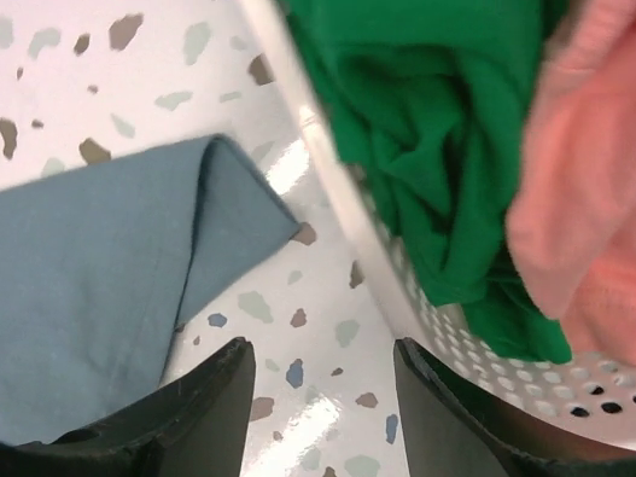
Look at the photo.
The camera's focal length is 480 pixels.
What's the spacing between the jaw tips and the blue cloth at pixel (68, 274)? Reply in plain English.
The distance separating the blue cloth at pixel (68, 274) from the fingertips is 170 mm.
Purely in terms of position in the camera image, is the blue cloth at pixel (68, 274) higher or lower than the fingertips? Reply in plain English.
In the camera image, the blue cloth at pixel (68, 274) appears higher than the fingertips.
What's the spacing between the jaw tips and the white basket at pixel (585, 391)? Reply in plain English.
The distance separating the white basket at pixel (585, 391) from the fingertips is 113 mm.
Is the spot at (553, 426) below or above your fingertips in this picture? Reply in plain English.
In the picture, the spot at (553, 426) is below the fingertips.
